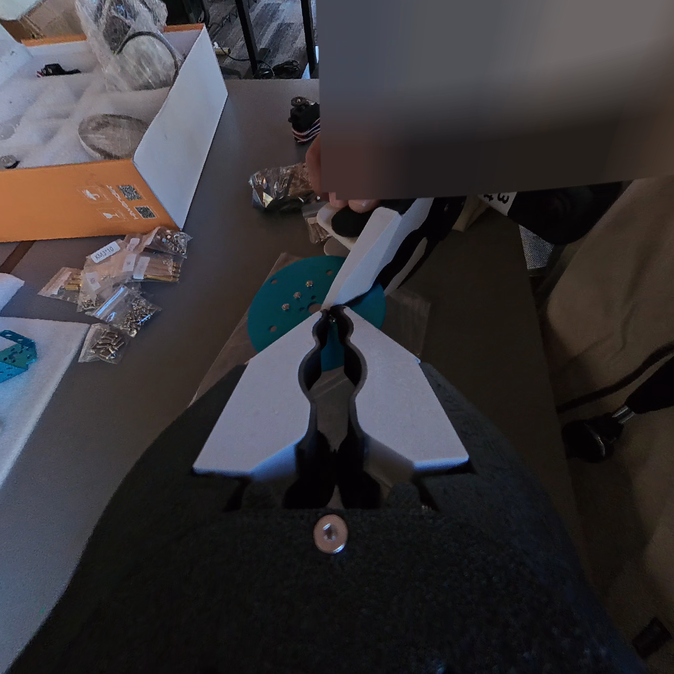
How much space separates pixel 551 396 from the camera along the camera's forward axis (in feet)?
0.76

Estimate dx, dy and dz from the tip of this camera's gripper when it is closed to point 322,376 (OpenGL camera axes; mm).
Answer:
(-13, -50, -99)

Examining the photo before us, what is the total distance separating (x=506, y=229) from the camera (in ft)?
1.04

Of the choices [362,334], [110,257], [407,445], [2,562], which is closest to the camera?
[407,445]

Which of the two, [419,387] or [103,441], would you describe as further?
[103,441]

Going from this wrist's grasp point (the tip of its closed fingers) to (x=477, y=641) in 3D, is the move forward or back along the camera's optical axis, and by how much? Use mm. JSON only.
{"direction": "back", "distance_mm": 114}

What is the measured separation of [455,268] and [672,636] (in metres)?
0.31

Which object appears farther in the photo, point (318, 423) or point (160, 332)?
point (160, 332)

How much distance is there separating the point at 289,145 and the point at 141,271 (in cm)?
27.3

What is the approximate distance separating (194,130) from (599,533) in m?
0.61

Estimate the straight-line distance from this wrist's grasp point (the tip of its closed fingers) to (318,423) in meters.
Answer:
0.12

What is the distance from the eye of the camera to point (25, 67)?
16.83 inches

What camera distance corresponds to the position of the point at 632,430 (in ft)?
0.69

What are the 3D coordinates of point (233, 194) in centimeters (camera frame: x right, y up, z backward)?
(-13.5, 18.6, -37.0)

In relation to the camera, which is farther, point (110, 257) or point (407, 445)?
point (110, 257)

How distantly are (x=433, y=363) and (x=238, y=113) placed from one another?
0.50 metres

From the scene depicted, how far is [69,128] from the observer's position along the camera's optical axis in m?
0.34

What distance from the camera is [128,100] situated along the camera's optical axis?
363 mm

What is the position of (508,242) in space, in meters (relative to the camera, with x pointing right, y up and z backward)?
(0.186, 0.102, -0.307)

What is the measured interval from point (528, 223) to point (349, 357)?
0.18 metres

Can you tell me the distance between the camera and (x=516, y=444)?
0.717 feet

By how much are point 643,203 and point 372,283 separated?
21.8cm

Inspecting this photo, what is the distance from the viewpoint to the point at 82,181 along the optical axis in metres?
0.28

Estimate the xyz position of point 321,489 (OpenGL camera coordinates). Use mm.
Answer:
(-11, -114, -211)

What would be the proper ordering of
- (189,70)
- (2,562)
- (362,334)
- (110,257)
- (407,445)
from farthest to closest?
1. (189,70)
2. (110,257)
3. (2,562)
4. (362,334)
5. (407,445)

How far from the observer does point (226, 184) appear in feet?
1.25

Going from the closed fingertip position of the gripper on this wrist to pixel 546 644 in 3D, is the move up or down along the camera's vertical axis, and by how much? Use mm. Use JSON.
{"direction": "down", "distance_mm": 57}
